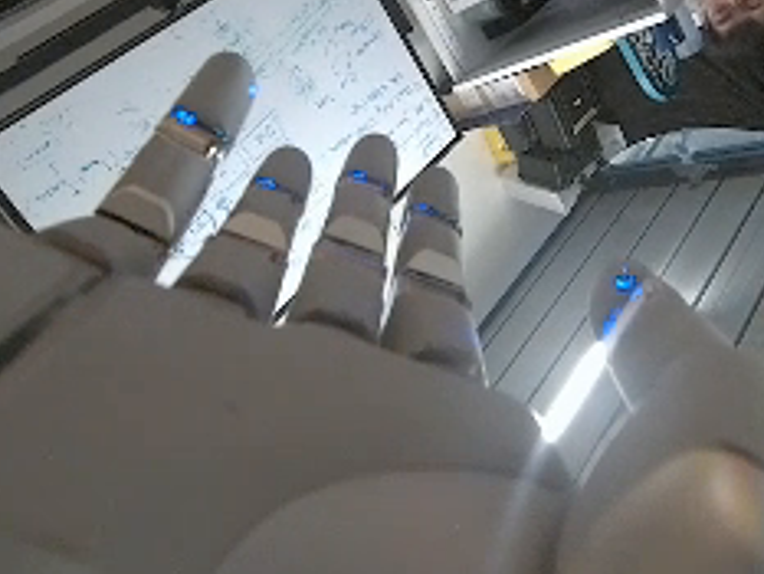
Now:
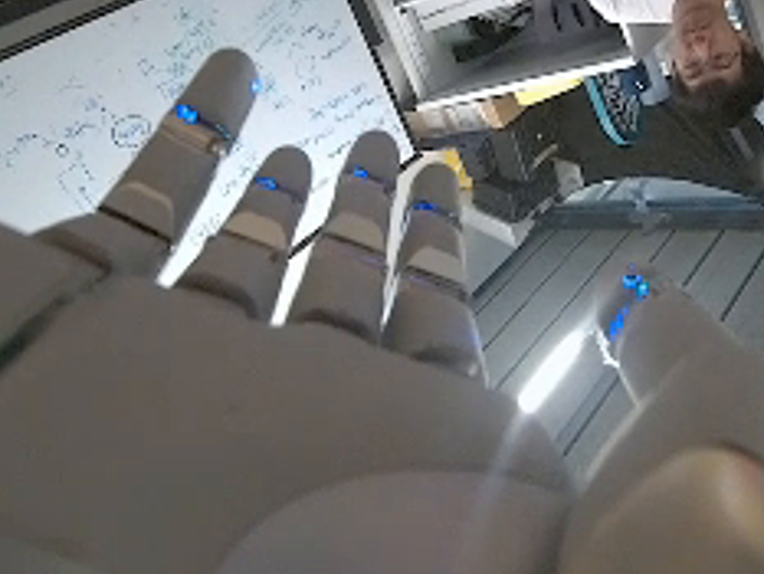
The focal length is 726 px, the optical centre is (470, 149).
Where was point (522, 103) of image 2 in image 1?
[557, 71]
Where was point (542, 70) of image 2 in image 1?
[574, 37]
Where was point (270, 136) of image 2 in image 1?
[316, 135]
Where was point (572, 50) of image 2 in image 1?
[601, 13]
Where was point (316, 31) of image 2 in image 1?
[349, 27]
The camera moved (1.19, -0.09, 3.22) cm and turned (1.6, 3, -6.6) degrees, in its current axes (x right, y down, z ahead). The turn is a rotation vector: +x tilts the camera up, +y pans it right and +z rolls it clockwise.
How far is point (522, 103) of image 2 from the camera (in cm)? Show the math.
Match in image 1: (557, 71)
Lens distortion: small
Corrected for the turn = (557, 71) rotated by (-1.6, -3, 6.6) degrees = (526, 100)
Shift in x = 526 - 522 = 4 px, too small to triangulate
Depth by eye ≈ 240.6 cm
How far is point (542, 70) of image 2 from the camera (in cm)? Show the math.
Match in image 1: (574, 37)
Lens distortion: small, but non-square pixels can throw off triangulation
Depth by eye ≈ 215.5 cm
